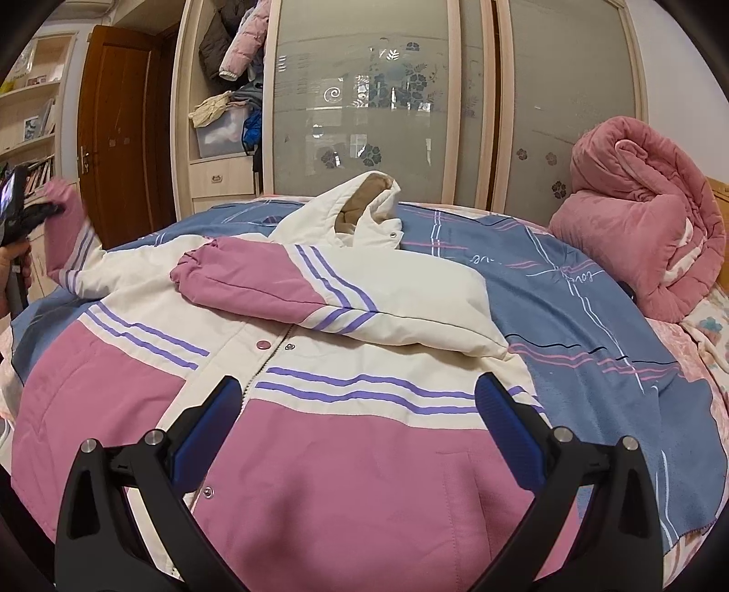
closer to viewer the open clothes shelf at 227,114 vs the surface at 238,341 = The surface at 238,341.
nearer the camera, the surface at 142,196 or the blue plaid blanket at 569,318 = The blue plaid blanket at 569,318.
camera-nearest of the surface at 188,375 and the surface at 522,119 = The surface at 188,375.
